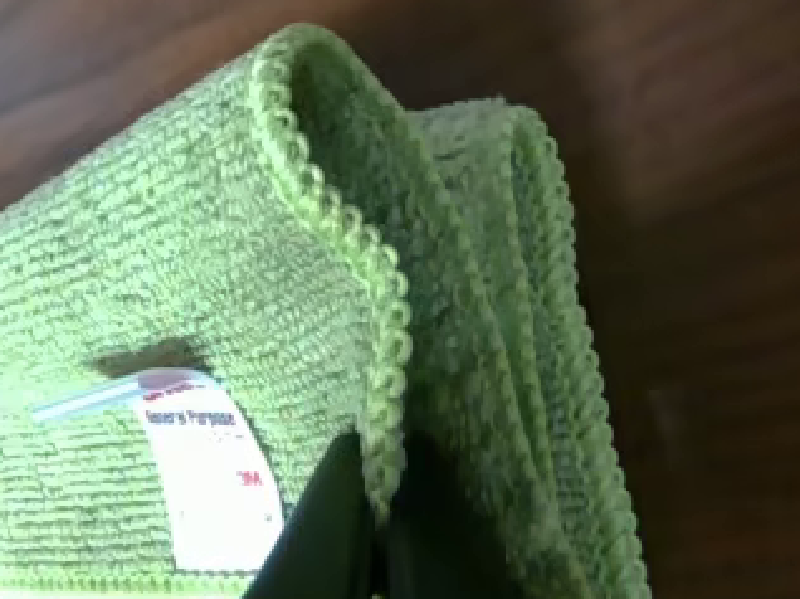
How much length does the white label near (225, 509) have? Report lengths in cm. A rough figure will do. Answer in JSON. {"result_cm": 3}
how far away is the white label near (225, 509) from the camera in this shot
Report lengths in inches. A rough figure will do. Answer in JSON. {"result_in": 5}
